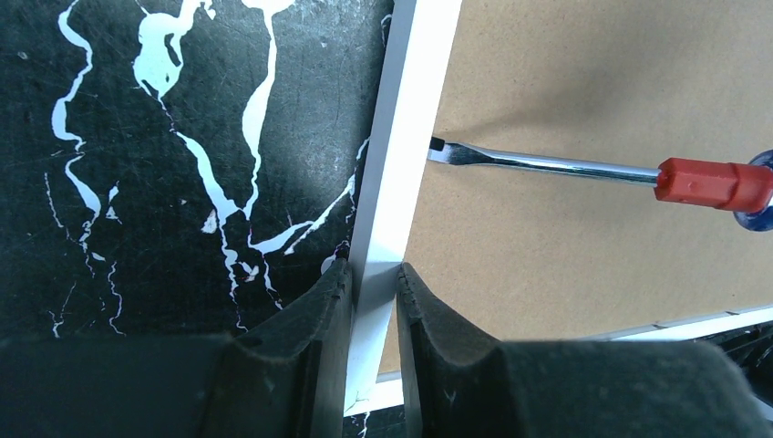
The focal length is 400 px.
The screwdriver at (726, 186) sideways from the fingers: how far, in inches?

4 inches to the right to line up with the screwdriver at (726, 186).

